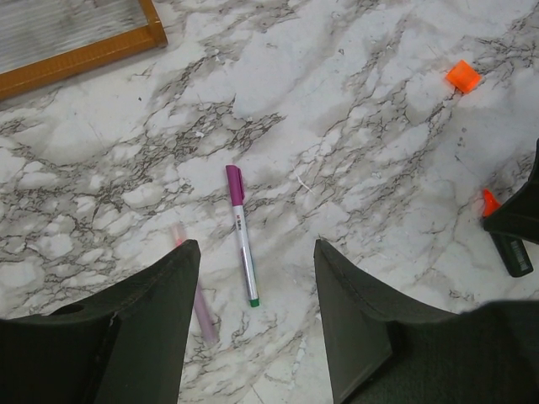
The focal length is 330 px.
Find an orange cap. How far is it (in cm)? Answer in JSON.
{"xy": [463, 75], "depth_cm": 36.7}
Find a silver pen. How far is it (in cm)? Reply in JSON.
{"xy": [244, 252], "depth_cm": 32.7}
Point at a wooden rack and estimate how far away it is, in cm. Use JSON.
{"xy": [75, 60], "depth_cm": 31.3}
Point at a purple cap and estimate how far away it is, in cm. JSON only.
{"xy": [233, 180], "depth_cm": 32.8}
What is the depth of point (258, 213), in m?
0.337
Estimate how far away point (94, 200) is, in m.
0.321
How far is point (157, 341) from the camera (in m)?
0.094
